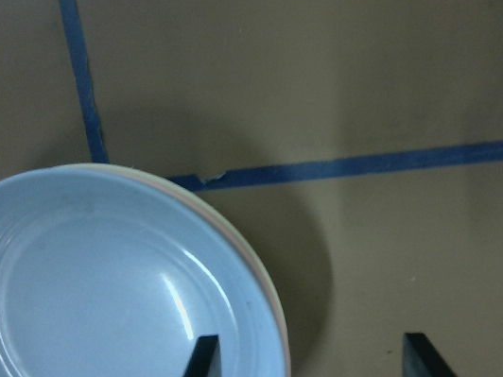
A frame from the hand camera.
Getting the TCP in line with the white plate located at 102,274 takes 11 cm to the left and 0 cm up.
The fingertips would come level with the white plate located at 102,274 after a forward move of 10 cm.
